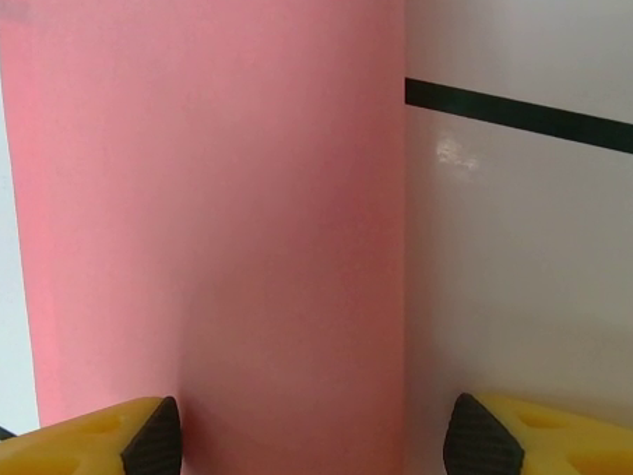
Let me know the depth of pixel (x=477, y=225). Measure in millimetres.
It's roughly 87 millimetres from the lens.
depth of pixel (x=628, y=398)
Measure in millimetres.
Close to 84 millimetres.
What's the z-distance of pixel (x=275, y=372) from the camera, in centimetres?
9.5 centimetres from the camera.
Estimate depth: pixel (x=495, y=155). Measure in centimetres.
8.4 centimetres from the camera.
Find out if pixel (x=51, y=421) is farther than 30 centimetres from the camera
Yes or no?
No
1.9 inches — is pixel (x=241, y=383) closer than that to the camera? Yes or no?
No
